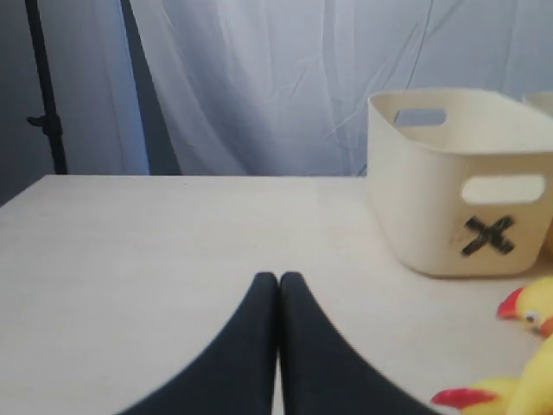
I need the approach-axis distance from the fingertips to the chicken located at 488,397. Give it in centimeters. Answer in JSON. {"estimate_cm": 10.6}
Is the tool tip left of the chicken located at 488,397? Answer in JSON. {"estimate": true}
